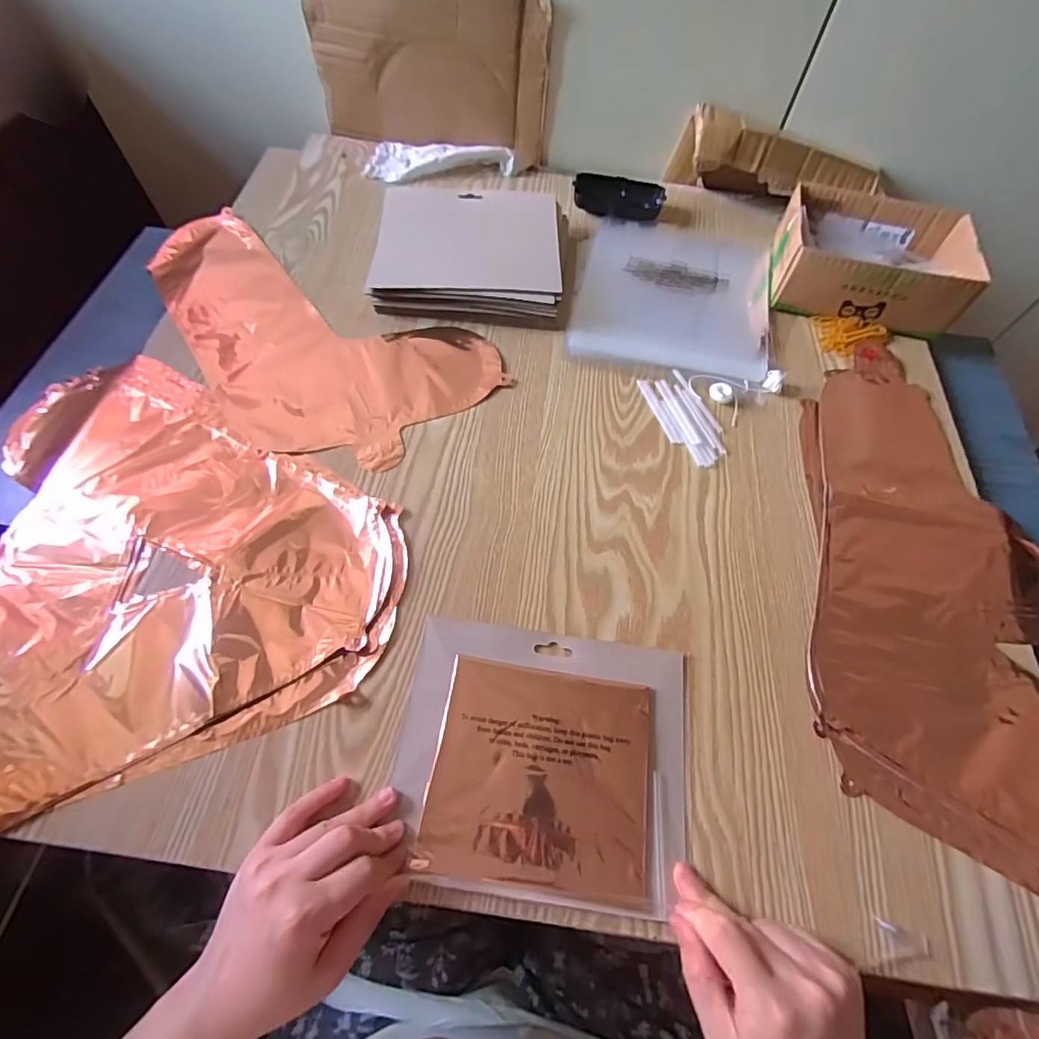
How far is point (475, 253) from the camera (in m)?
0.543
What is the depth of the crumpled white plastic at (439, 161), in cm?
66.7
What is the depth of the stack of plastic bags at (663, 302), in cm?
58.0
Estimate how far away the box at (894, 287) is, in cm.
56.3
